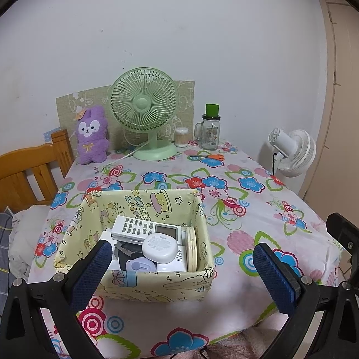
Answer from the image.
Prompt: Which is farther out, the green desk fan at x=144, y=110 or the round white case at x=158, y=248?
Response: green desk fan

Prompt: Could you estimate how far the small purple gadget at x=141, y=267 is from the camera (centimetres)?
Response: 21.8

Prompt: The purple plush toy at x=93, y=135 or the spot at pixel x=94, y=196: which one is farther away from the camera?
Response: purple plush toy at x=93, y=135

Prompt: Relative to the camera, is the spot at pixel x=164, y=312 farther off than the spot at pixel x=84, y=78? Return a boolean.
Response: false

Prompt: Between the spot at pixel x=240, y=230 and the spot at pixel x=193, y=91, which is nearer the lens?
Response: spot at pixel x=240, y=230

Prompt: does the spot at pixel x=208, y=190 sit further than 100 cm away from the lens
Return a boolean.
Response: false

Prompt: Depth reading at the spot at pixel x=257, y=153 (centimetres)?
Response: 94.9

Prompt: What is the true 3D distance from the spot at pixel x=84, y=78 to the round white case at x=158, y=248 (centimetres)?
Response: 67.8

